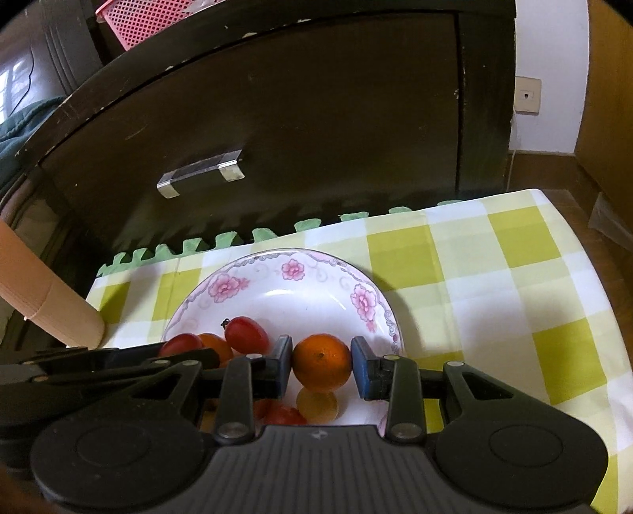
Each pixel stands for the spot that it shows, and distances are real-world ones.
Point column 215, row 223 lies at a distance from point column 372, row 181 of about 17.0 cm.
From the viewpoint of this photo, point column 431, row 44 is 14.6 cm away.
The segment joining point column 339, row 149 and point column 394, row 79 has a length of 7.5 cm.
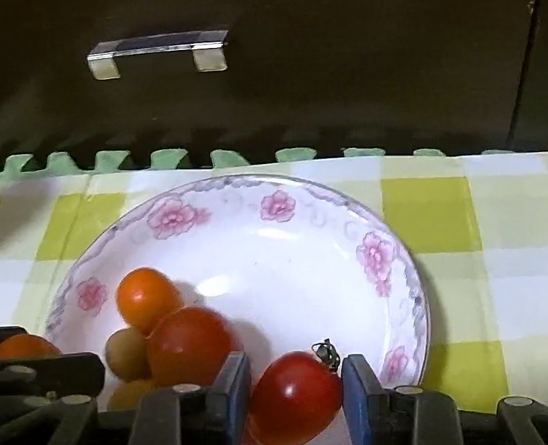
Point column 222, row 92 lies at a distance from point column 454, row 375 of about 22.4 cm.
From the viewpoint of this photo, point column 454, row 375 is 22.4 cm away.
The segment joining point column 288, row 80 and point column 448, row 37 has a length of 10.4 cm.
